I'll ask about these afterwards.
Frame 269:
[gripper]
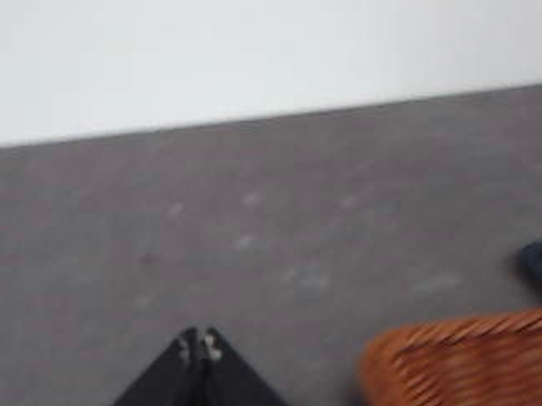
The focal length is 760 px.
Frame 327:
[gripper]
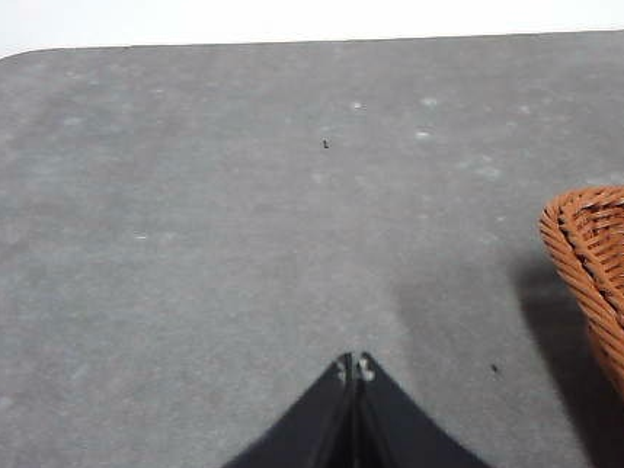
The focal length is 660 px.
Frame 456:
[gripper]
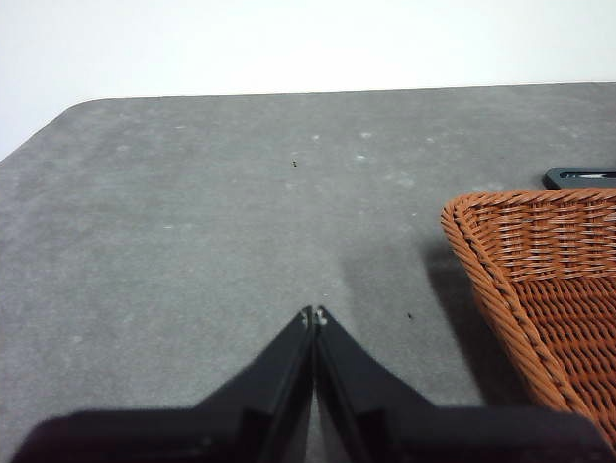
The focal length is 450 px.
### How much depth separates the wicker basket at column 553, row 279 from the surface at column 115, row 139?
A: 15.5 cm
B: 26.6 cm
B: 26.6 cm

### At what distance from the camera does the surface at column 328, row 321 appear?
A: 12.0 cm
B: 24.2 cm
A: 12.0 cm

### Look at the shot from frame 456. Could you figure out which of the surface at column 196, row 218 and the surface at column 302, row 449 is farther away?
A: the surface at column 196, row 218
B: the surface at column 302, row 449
A: the surface at column 196, row 218

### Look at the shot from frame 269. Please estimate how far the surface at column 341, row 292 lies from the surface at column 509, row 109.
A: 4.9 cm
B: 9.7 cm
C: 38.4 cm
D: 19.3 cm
C: 38.4 cm

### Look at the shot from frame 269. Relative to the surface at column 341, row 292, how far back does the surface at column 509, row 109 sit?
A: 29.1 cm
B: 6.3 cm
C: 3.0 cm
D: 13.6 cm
A: 29.1 cm

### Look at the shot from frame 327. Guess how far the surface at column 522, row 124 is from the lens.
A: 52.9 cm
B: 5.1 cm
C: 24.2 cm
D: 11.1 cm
A: 52.9 cm

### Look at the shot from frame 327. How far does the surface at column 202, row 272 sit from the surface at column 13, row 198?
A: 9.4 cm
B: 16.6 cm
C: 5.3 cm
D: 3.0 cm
B: 16.6 cm

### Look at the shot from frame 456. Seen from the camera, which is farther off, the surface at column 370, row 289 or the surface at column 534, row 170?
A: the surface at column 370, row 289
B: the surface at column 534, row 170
B: the surface at column 534, row 170

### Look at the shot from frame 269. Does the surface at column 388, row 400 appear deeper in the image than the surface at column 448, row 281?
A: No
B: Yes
A: No

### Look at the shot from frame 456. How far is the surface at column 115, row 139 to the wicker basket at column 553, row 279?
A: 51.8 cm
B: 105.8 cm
A: 51.8 cm

